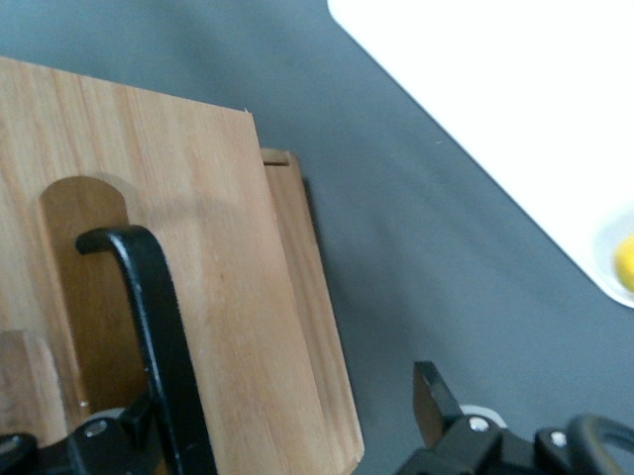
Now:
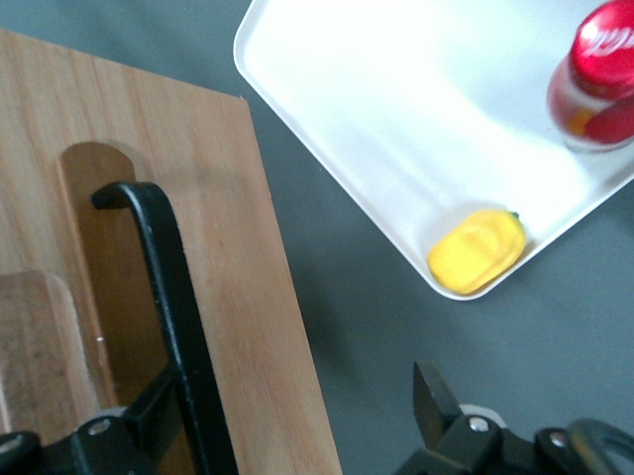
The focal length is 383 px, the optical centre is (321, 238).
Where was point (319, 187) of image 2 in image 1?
[437, 159]
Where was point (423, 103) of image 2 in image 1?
[609, 46]
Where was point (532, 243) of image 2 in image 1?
out of view
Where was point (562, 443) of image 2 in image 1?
on the gripper
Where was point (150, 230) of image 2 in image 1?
moved
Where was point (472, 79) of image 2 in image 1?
out of view
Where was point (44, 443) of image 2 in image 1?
on the gripper
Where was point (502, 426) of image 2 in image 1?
on the gripper
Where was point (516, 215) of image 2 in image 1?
out of view
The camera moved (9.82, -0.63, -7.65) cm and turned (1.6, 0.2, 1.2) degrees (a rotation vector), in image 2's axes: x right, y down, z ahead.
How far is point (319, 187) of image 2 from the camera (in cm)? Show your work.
Match in image 1: (437, 159)
Lens distortion: small
With the camera's turn undone = (437, 159) rotated by (-1.6, -0.2, -1.2) degrees = (433, 168)
Parallax in x = 433 - 319 = 114 px
Pixels from centre = 433 - 321 = 112 px
Depth = (focal length × move right - pixels from centre × move ahead) / parallax = (383 × 9.82 - 112 × (-7.65)) / 114 = (3761.06 - (-856.8)) / 114 = 4617.86 / 114 = 40.5 cm
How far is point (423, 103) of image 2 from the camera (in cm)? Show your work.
Match in image 1: (609, 46)
Lens distortion: small
With the camera's turn undone = (609, 46) rotated by (-1.6, -0.2, -1.2) degrees = (599, 54)
Parallax in x = 599 - 423 = 176 px
Pixels from centre = 599 - 321 = 278 px
Depth = (focal length × move right - pixels from centre × move ahead) / parallax = (383 × 9.82 - 278 × (-7.65)) / 176 = (3761.06 - (-2126.7)) / 176 = 5887.76 / 176 = 33.5 cm
